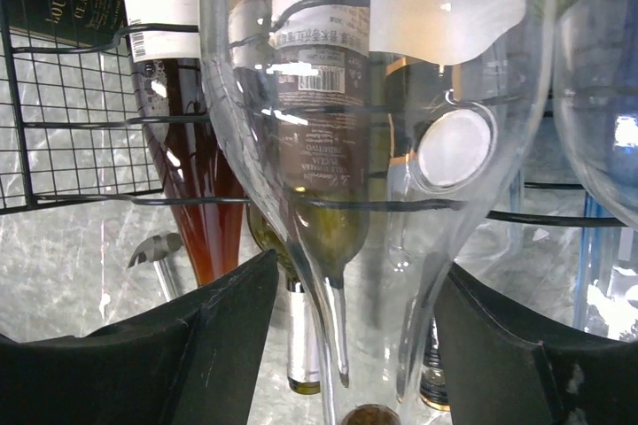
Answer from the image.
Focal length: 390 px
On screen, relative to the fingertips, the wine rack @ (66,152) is higher.
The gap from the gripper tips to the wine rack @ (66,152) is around 16.0 inches.
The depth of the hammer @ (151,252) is 13.9 inches.
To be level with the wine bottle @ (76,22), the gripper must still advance 7.5 inches.
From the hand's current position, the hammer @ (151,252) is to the left.
